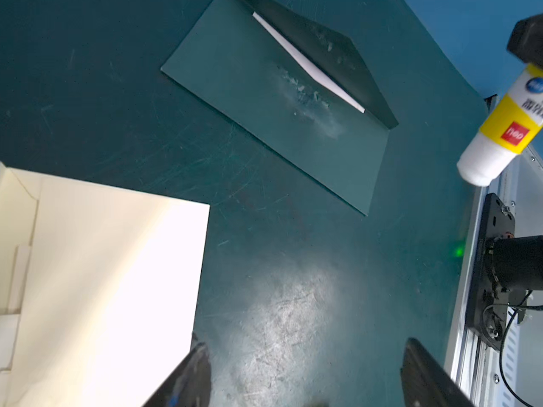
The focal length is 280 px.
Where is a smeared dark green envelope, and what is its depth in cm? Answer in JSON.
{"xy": [229, 63], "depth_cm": 24.4}
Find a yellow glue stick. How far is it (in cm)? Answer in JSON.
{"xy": [538, 94], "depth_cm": 14.9}
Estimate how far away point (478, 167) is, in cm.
17.5
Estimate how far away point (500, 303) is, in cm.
36.2
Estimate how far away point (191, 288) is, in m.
0.191
